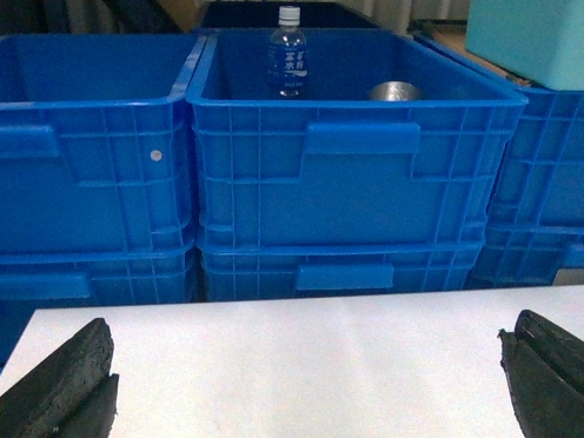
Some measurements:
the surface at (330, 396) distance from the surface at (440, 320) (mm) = 156
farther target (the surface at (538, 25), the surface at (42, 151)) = surface at (538, 25)
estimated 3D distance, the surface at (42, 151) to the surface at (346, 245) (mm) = 307
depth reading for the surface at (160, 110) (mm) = 410
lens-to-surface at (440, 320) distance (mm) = 492
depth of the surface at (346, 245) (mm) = 512
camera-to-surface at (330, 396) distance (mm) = 403
